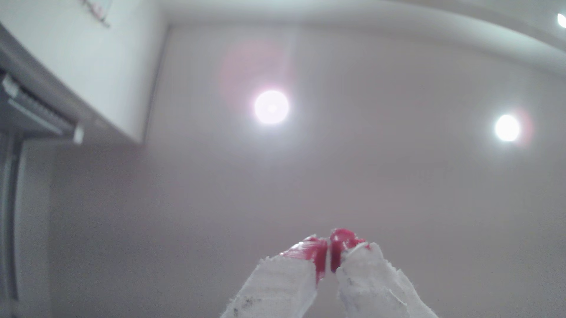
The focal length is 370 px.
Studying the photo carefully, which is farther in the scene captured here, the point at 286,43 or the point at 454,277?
the point at 286,43

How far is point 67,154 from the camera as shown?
1.017 m

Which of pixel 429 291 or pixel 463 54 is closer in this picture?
pixel 429 291

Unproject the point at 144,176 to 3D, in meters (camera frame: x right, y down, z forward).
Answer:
(-0.456, 0.031, 1.008)

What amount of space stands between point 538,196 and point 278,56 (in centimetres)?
100.6

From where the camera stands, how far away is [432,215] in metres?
0.989

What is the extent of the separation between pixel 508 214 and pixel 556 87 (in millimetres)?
622

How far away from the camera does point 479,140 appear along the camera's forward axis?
1.030m

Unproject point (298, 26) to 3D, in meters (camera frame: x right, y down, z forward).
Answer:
(0.003, -0.446, 1.087)

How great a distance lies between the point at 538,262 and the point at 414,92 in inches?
29.97

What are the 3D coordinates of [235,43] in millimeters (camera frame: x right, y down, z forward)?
(-194, -388, 1076)

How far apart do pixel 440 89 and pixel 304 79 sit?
0.433 metres

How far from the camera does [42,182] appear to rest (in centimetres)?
96.7

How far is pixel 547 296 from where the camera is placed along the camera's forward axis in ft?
3.055

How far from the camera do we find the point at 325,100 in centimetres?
104.5

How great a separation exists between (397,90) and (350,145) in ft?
0.760

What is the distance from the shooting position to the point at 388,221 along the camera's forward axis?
3.237 feet

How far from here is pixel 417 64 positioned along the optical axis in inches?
42.06

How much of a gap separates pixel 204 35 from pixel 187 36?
0.061 m

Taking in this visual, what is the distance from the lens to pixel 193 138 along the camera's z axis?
1.026 metres
